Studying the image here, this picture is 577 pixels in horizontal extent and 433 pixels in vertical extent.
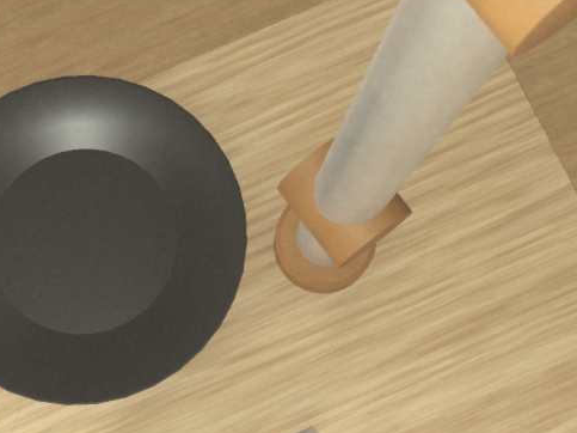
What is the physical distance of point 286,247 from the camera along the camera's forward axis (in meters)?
0.697

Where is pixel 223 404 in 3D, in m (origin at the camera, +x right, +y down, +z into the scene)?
(-0.047, 0.138, 0.706)

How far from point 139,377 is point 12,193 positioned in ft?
0.566

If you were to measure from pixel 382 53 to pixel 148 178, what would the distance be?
15.15 inches

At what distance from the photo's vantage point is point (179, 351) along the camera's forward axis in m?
0.693

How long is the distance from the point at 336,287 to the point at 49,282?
213 mm

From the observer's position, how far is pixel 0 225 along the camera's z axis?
72.0 centimetres

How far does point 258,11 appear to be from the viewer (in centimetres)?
170.1

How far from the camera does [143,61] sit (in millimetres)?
1671

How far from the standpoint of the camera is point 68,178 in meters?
0.731

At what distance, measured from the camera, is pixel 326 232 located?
0.566m

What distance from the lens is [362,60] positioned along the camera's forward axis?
767 millimetres

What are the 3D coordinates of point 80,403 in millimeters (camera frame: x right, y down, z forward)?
(-148, 133, 679)
